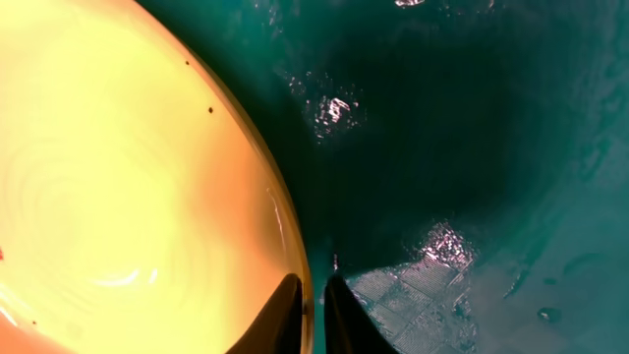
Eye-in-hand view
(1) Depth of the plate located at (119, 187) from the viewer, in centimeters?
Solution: 11.4
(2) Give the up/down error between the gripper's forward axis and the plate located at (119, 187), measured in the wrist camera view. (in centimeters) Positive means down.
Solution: -2.0
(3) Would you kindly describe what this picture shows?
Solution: A pale, cream-coloured plate with a few dark specks sits on a shiny dark green surface, with two black gripper fingertips at the bottom edge.
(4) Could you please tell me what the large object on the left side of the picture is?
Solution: A cream-coloured plate
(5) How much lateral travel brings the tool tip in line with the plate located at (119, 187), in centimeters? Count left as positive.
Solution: +6.9
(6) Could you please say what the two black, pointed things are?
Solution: Gripper fingertips
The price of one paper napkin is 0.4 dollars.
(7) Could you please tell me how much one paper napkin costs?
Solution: One paper napkin costs 0.4 dollars.
